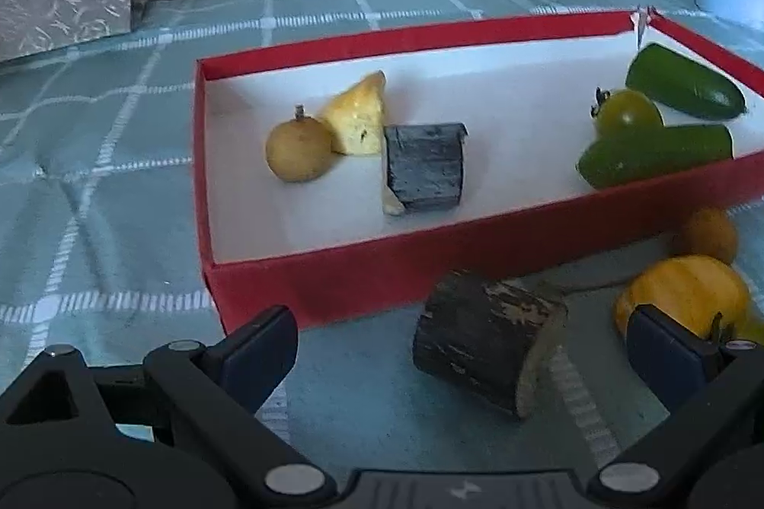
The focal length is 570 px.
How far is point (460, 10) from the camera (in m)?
0.505
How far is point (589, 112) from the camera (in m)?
0.324
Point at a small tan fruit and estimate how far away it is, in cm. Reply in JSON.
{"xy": [298, 147], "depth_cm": 24.2}
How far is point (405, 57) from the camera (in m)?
0.348
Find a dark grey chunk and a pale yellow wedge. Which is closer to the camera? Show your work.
Dark grey chunk: at (423, 168), depth ≈ 21.8 cm
Pale yellow wedge: at (359, 119), depth ≈ 26.3 cm
Comparison: 21.8 < 26.3
Closer: dark grey chunk
